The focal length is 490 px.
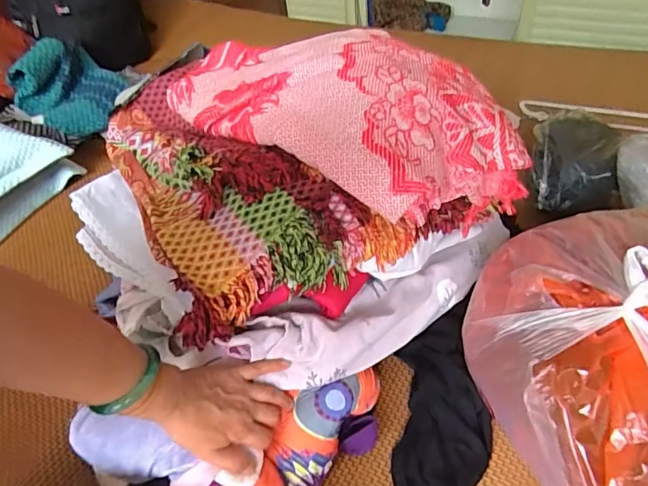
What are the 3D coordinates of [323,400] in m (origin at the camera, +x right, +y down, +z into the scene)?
(-0.001, 0.179, 0.554)

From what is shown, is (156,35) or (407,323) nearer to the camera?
(407,323)

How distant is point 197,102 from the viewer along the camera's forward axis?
0.618m

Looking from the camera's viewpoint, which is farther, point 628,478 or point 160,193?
point 160,193

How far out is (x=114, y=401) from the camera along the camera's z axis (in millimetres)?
410

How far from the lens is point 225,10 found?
1887 mm

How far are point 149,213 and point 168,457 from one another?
0.889ft

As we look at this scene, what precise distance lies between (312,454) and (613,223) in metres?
0.432

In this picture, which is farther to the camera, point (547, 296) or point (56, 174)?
point (56, 174)

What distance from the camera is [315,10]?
2.340 metres

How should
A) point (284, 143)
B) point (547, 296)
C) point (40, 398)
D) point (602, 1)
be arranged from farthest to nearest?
point (602, 1)
point (40, 398)
point (284, 143)
point (547, 296)

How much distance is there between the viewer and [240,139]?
592 mm

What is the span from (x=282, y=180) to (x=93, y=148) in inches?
34.33

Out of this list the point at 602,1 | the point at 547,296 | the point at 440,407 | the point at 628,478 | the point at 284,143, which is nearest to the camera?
the point at 628,478

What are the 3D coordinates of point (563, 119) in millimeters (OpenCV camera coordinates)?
(431, -222, 874)

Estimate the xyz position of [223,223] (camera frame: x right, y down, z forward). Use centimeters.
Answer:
(-10.8, -2.1, 52.4)

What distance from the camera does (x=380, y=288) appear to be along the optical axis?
61.0 centimetres

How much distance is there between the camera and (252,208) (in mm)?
528

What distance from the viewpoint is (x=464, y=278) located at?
641mm

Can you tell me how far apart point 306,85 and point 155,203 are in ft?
0.759

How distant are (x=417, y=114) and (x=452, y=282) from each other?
0.226m

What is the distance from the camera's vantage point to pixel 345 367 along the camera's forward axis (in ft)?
1.804

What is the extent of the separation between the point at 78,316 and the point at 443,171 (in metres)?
0.370
